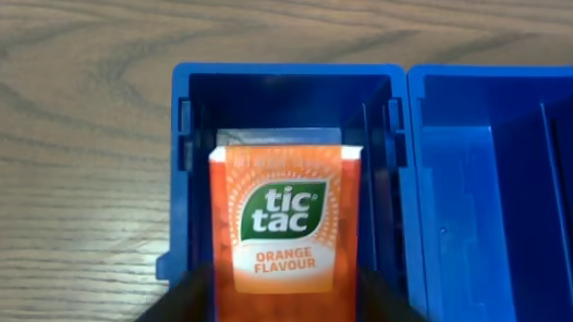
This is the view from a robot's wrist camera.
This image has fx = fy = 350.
(1) Depth reading at the orange candy box near (282, 230) (cm)? Reply in plain English.
Solution: Close to 8.5 centimeters.
(2) Camera-to-spot at (105, 88) range (cm)? Reply in plain English.
Solution: Approximately 22.3 centimeters.
(3) I'm wondering how far the orange candy box near (282, 230) is from the spot at (380, 186). (in cm) Reply in plain English.
Solution: About 9.3 centimeters apart.
(4) Which is closer to the camera if you compare the spot at (510, 85) and the spot at (23, 81)? Reply in plain English.
Solution: The spot at (510, 85), I think.
(5) Quick one: depth of the spot at (380, 186) (cm)? Reply in plain English.
Solution: About 16.6 centimeters from the camera.
(6) How far away from the viewer does the spot at (430, 287) sit (cm)? Reply in plain English.
Solution: About 13.9 centimeters from the camera.
(7) How far from the spot at (430, 287) is the spot at (510, 85) (cm)? Reply in plain English.
Solution: approx 10.6 centimeters
(8) how about the spot at (35, 50), is it farther than 50 centimeters from the camera
Solution: no
